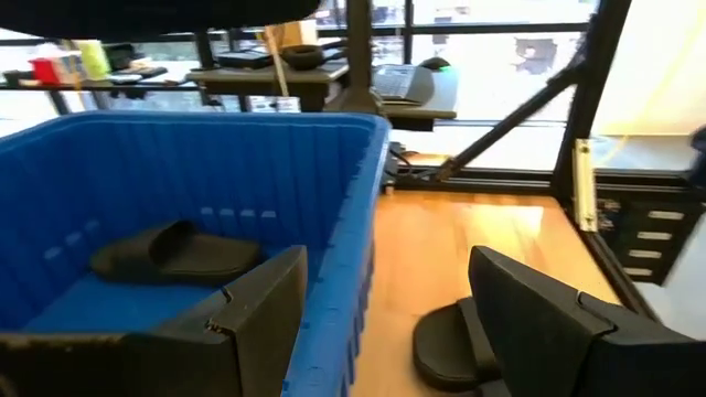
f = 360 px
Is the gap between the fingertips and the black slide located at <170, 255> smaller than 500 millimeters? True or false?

true

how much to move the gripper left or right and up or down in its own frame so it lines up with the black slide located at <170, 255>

left: 223 millimeters and down: 139 millimeters

